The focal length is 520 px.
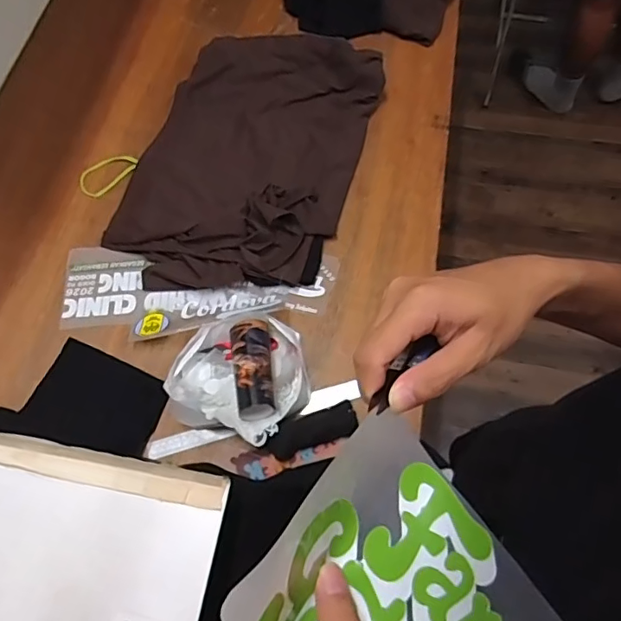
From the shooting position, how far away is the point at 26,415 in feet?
2.491

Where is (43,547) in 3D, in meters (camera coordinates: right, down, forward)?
(-0.274, 0.244, 0.535)

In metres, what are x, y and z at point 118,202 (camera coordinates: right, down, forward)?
(-0.337, -0.189, 0.912)

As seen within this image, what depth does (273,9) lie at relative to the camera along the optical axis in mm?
1151

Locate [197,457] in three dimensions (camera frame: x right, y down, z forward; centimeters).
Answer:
(-15.9, 20.8, 73.4)

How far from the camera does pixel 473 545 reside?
0.940ft

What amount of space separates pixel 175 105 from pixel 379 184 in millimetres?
415

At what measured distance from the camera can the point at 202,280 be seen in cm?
83.0

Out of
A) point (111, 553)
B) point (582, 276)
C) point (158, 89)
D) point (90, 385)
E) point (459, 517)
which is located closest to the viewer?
point (459, 517)

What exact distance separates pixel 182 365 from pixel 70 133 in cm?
56.4

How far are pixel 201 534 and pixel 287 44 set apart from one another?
0.862 metres

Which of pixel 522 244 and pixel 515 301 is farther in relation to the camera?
pixel 522 244

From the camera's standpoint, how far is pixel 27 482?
1.857 ft

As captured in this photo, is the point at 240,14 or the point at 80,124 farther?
the point at 240,14

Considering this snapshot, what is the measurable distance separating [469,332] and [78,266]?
2.494 ft

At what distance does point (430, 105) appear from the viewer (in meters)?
1.005

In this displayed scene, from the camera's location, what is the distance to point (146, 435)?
0.725m

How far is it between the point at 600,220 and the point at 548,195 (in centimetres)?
19.2

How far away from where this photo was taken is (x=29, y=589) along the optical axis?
51.8cm

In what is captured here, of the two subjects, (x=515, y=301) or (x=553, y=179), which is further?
(x=553, y=179)

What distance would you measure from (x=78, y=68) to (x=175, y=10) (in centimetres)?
24.9

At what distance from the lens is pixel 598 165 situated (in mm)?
1921

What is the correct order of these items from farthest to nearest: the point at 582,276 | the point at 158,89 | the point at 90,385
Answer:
the point at 158,89
the point at 90,385
the point at 582,276
